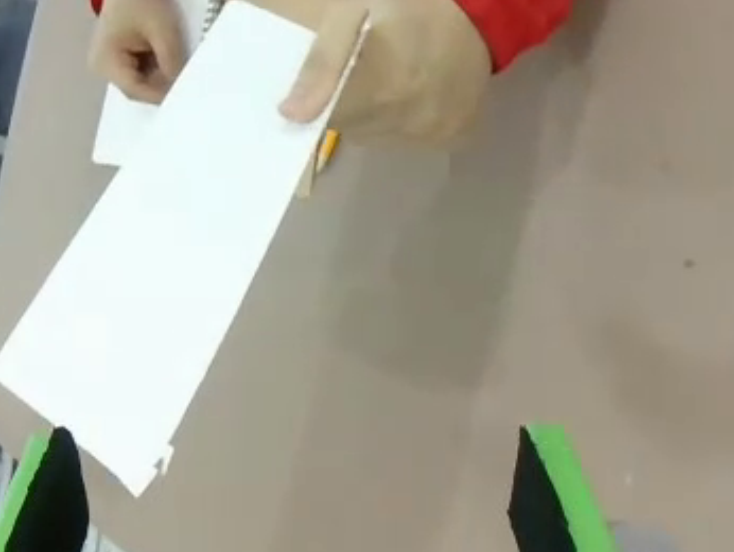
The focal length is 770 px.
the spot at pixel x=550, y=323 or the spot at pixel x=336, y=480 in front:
The spot at pixel x=550, y=323
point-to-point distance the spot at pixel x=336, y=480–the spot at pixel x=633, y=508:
20.0 centimeters
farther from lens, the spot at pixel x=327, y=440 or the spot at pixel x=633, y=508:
The spot at pixel x=327, y=440
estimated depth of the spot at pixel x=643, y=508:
37.2 centimeters
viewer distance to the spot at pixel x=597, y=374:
39.5 centimeters
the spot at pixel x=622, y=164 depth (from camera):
39.3 centimeters
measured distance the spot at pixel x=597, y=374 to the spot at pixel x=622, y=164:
11.1 centimeters
